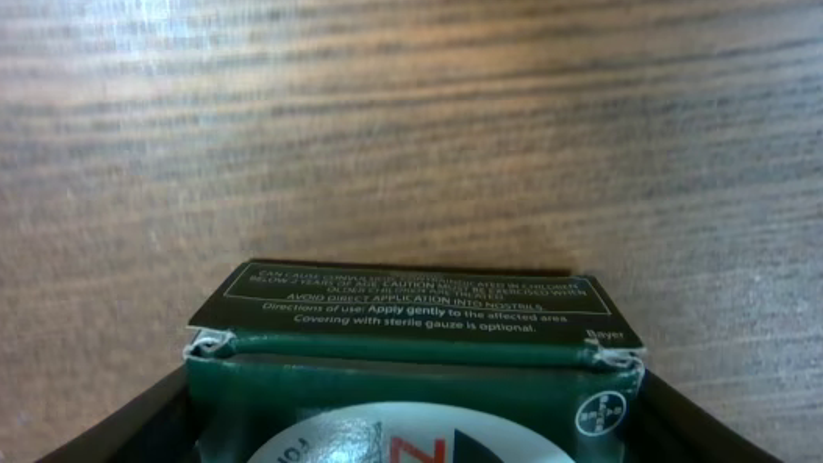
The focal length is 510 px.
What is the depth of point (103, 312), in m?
0.094
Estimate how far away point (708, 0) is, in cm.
7.7
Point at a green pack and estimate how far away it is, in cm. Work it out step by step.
Position in the image: (366, 363)
Opposite edges: (186, 361), (639, 361)
Size in pixels = 639 - 186 = 453 px
Physical size ≈ 6.1 cm
Distance = focal length · physical size / size in pixels = 510 · 6.1 / 453 = 6.9 cm
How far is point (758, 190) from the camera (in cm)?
8.7
